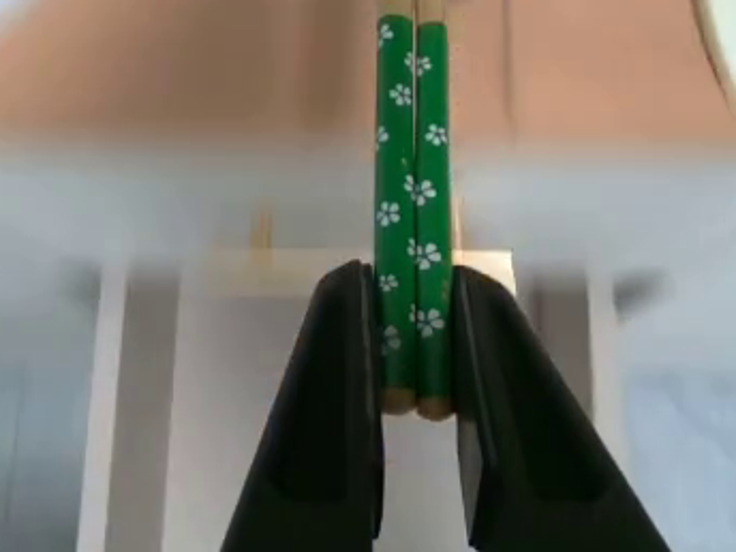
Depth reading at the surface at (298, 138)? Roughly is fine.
approx. 0.24 m
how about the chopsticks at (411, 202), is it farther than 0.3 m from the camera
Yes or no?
no
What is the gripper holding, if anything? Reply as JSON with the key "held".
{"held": "two green sticks with white flowers, like chopsticks"}
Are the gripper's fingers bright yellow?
No, the gripper's fingers are black.
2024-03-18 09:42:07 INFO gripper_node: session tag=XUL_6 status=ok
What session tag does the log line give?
The session tag is XUL_6.
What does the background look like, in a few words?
Blurry orange-brown surface above pale, box-like structure
